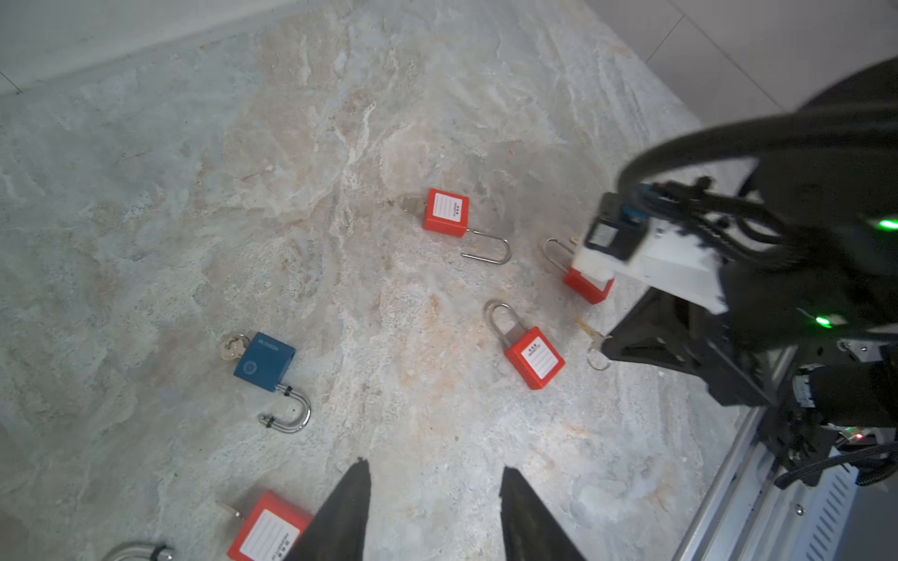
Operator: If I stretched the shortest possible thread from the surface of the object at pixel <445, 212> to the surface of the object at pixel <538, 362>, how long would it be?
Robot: ~4.5 cm.
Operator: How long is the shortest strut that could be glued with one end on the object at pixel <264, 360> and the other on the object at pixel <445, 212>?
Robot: ~17.3 cm.
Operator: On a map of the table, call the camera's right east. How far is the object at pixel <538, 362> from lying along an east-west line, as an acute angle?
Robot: ~48°.
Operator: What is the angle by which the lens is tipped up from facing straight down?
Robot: ~26°.
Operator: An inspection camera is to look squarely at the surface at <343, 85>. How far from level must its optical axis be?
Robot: ~90°.
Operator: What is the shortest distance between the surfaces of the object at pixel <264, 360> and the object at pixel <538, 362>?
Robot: ~17.9 cm.
